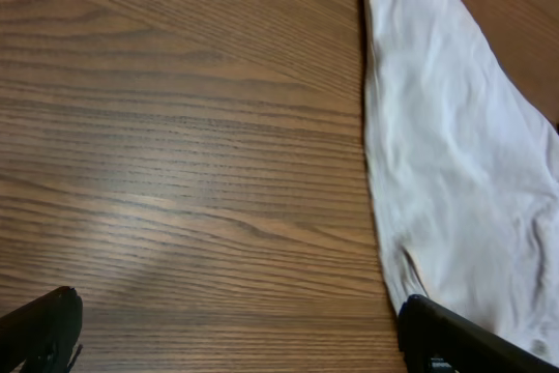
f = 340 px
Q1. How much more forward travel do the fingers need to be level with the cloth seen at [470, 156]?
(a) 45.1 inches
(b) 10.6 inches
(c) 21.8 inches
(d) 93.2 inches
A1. (b) 10.6 inches

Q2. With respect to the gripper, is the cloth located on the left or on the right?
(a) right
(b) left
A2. (a) right

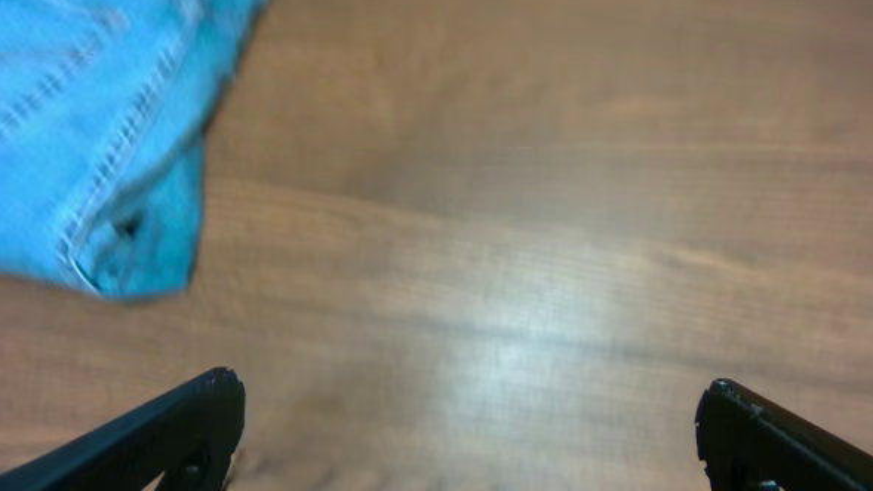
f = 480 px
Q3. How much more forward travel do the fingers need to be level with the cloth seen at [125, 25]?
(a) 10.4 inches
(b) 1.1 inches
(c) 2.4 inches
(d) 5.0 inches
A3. (a) 10.4 inches

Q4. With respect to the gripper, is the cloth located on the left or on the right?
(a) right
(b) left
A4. (b) left

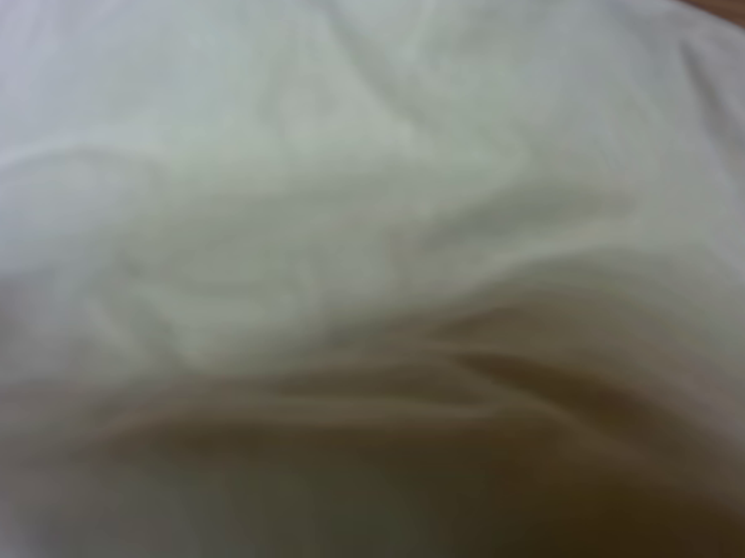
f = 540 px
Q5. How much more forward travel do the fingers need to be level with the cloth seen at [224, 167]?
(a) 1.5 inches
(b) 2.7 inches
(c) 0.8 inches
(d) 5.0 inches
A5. (b) 2.7 inches

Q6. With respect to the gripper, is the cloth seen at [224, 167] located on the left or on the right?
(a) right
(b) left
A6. (b) left

